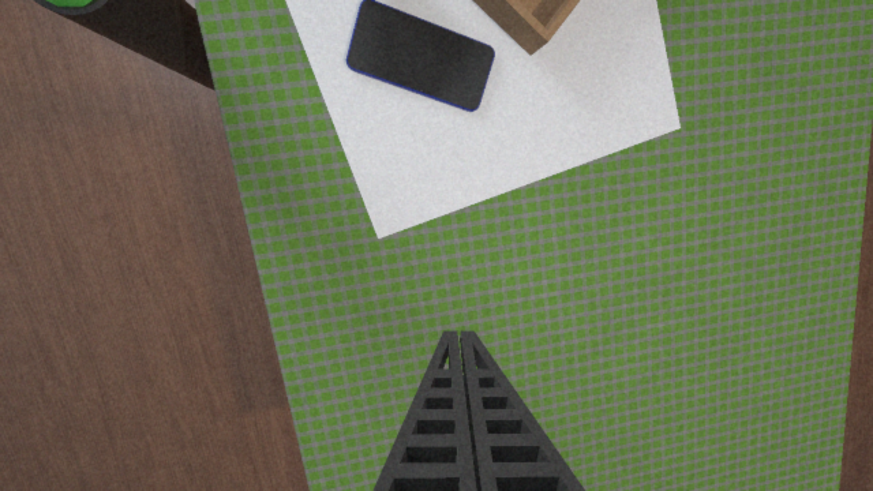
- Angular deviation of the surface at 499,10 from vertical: 0 deg
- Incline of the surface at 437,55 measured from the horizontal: 0 deg
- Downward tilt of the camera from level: 77 deg
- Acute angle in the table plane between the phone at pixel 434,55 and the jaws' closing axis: 17 deg
